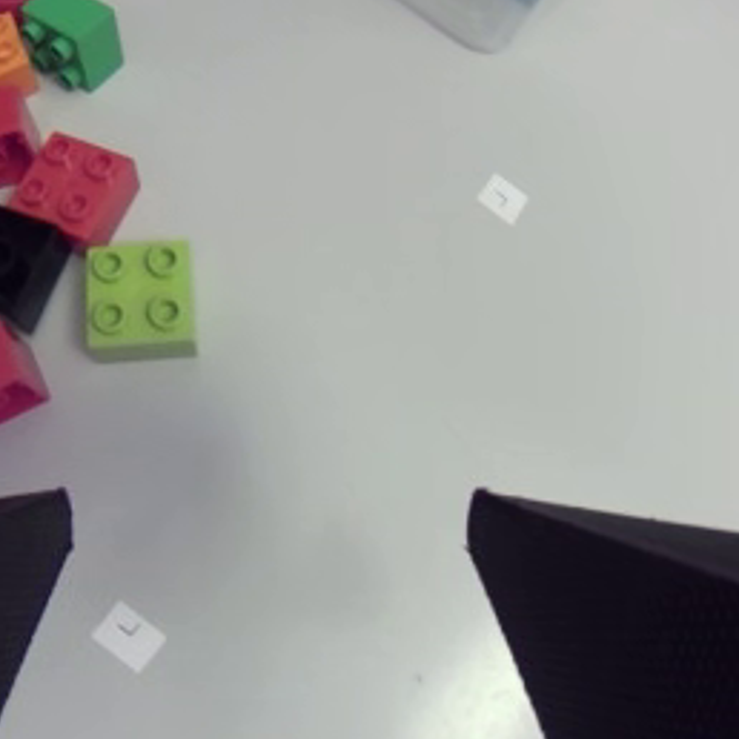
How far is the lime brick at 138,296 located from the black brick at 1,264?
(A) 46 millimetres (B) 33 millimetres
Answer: A
